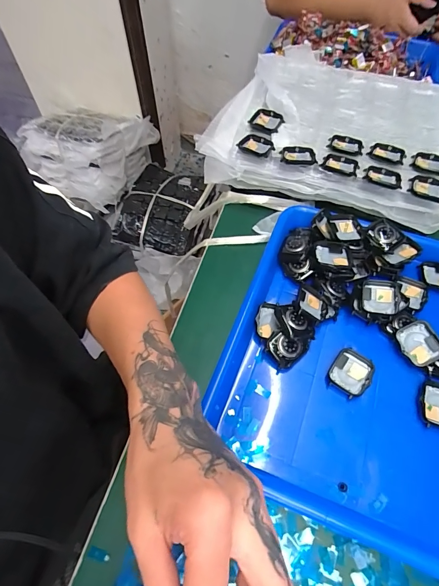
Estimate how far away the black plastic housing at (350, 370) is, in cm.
34.3
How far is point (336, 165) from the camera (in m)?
0.449
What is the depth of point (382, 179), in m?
0.432
